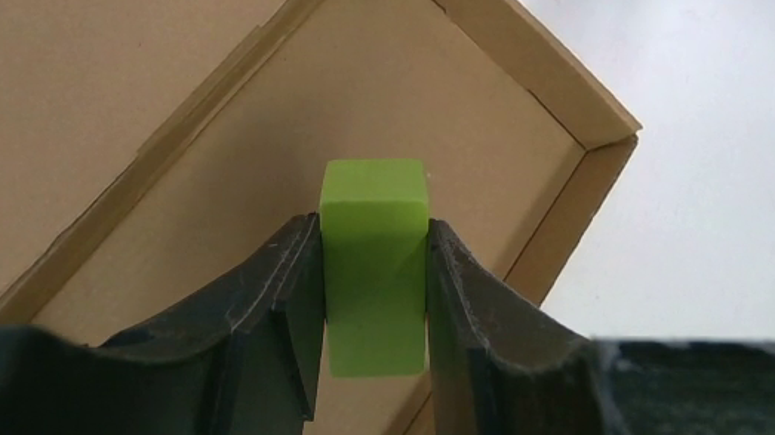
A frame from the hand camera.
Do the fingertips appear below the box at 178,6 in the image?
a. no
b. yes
b.
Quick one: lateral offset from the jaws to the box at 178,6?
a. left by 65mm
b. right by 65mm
a.
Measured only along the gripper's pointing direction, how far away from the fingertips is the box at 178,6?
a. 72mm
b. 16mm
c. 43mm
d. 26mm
a.
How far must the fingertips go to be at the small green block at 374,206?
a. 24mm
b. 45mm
a.
